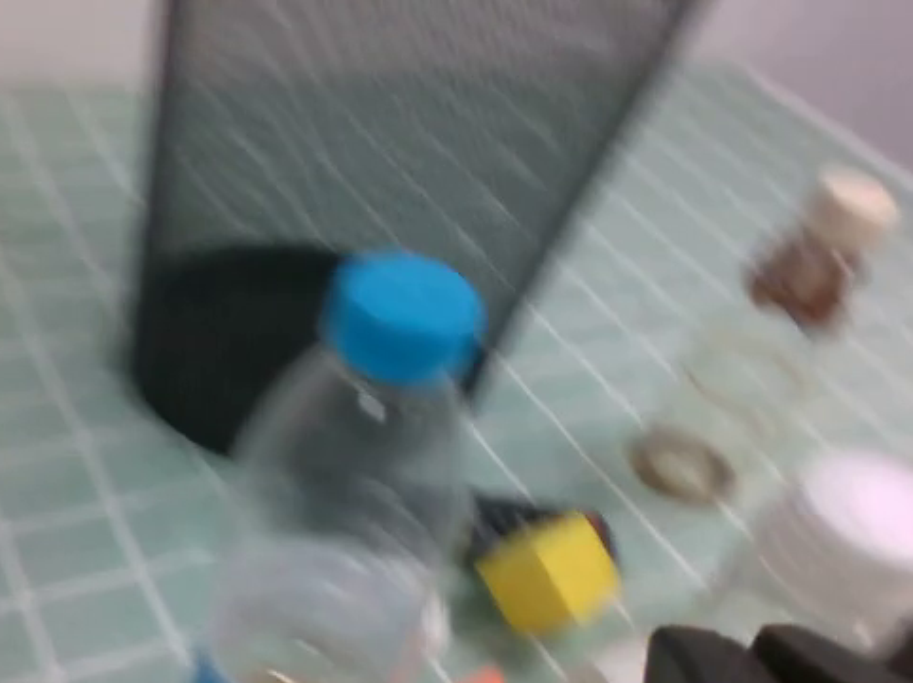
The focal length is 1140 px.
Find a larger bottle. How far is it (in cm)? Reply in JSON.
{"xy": [351, 449], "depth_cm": 26.0}
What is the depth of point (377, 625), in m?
0.29
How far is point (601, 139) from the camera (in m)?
0.44
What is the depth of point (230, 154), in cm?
44.3
